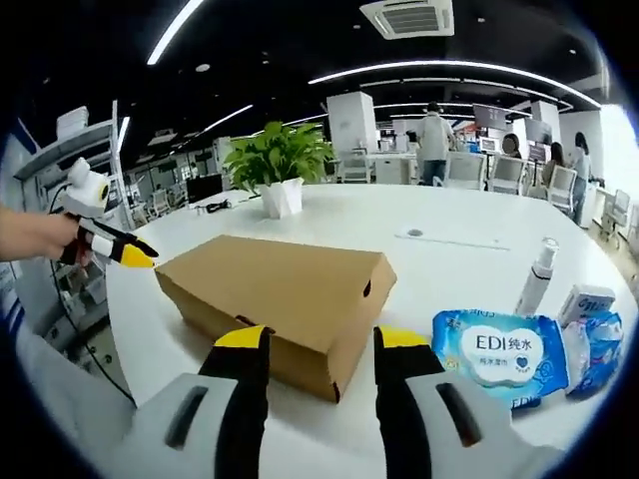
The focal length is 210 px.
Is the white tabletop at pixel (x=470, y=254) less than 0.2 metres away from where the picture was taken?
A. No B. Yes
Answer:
A
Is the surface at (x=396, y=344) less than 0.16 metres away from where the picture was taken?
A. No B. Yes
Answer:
B
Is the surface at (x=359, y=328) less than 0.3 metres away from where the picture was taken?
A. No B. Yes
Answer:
B
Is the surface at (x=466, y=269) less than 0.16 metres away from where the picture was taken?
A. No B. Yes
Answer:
A
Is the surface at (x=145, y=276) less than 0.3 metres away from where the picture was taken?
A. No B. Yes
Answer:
A
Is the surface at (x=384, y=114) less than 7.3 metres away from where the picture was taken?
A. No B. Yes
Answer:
B
